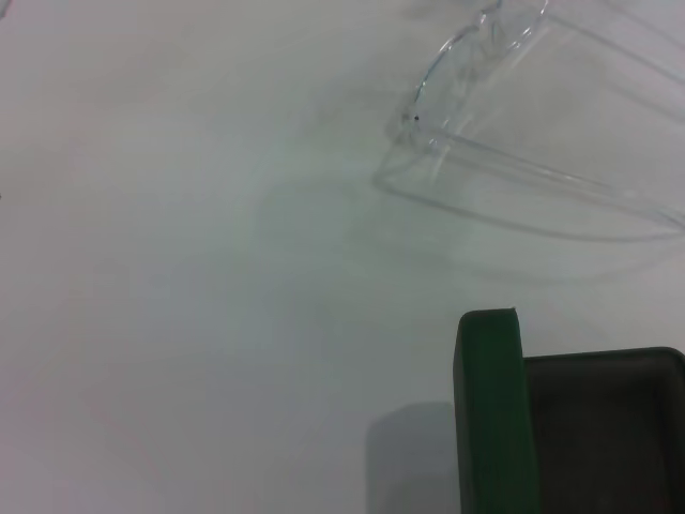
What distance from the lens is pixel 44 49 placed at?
0.414m

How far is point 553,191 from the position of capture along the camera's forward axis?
1.062ft

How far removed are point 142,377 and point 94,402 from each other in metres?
0.024

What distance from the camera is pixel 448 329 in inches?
11.74

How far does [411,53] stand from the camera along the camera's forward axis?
37.7 centimetres

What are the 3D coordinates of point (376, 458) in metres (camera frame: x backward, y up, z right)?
(-0.277, -0.084, 0.017)

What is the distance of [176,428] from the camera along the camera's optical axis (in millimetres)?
294

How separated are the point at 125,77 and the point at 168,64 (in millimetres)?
27

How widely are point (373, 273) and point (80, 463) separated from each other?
158 mm

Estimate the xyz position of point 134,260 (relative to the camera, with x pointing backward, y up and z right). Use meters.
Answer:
(-0.337, 0.000, -0.103)

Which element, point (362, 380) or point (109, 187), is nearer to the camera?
point (362, 380)

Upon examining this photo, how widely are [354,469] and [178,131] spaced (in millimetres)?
212

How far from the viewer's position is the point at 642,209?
31.3 centimetres

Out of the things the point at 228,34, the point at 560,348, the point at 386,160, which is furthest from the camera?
the point at 228,34

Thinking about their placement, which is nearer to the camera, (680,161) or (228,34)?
(680,161)

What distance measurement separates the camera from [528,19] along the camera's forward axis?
377 millimetres

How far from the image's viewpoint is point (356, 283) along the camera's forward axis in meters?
0.315

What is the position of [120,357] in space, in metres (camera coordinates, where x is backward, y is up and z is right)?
(-0.313, -0.046, -0.103)

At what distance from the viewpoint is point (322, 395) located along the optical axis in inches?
11.50

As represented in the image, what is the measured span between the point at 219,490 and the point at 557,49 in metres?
0.288

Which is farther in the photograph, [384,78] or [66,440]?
[384,78]

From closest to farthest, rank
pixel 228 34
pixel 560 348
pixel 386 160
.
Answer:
pixel 560 348 < pixel 386 160 < pixel 228 34

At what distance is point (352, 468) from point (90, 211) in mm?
196
